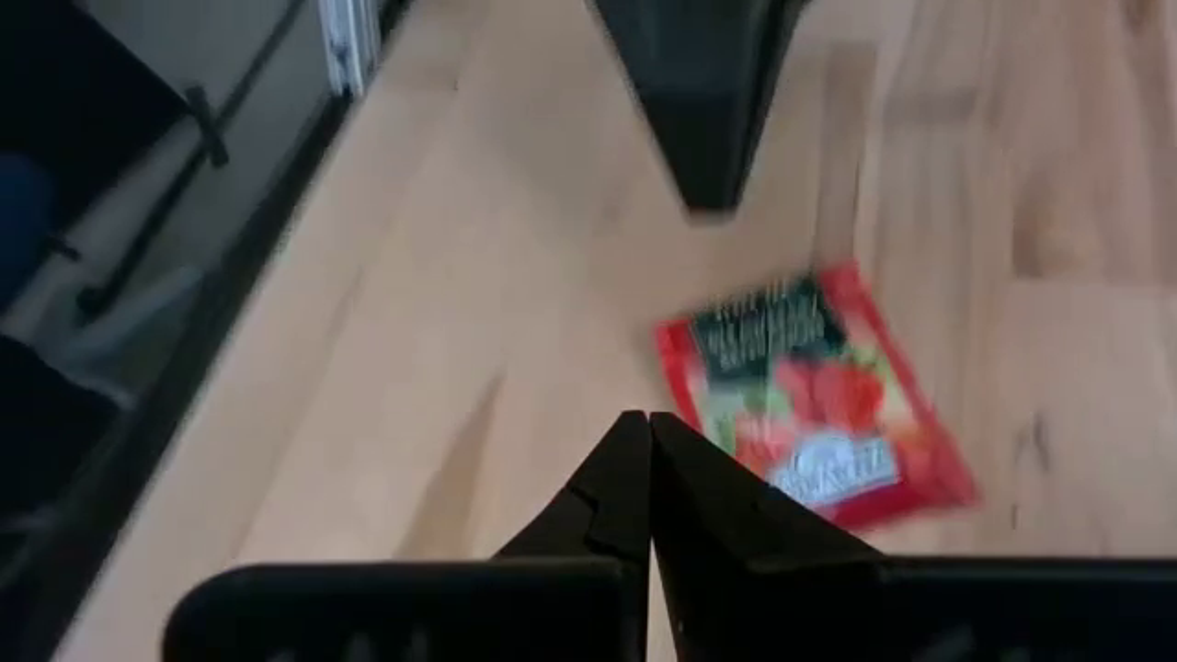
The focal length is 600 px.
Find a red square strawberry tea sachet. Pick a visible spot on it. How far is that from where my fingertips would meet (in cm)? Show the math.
Where the fingertips would meet: at (658, 434), depth ≈ 10.9 cm
Red square strawberry tea sachet: at (795, 388), depth ≈ 17.5 cm
Forward = object depth - fingertip depth = 17.5 - 10.9 = 6.6 cm
Right of the fingertips ≈ 4.6 cm
Down from the fingertips ≈ -0.2 cm
Distance = sqrt(forward^2 + right^2 + down^2) = sqrt(6.6^2 + 4.6^2 + (-0.2)^2) = 8.0 cm
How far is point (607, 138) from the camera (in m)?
0.237
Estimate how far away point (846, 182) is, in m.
0.201
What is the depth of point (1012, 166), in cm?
18.9
